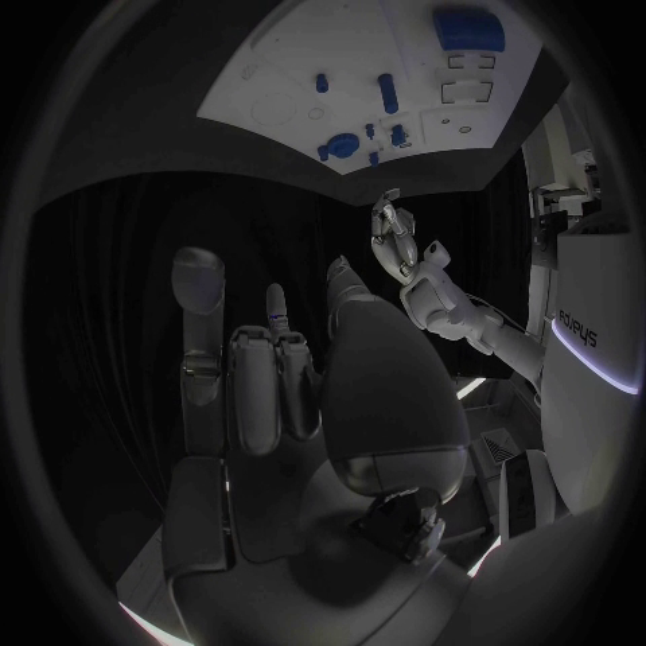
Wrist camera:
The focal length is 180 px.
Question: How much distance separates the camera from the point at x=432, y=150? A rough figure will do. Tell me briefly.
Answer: I'd say 28 cm.

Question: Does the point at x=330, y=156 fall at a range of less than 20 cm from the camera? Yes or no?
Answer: No

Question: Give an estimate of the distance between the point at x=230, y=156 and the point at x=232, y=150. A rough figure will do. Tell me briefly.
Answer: Somewhere around 2 cm.

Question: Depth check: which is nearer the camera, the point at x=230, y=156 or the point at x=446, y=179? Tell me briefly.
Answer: I'd say the point at x=230, y=156.

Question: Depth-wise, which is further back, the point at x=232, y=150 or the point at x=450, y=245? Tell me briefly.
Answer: The point at x=450, y=245 is farther.

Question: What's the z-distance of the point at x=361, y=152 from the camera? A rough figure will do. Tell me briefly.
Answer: The camera is 33 cm from the point at x=361, y=152.

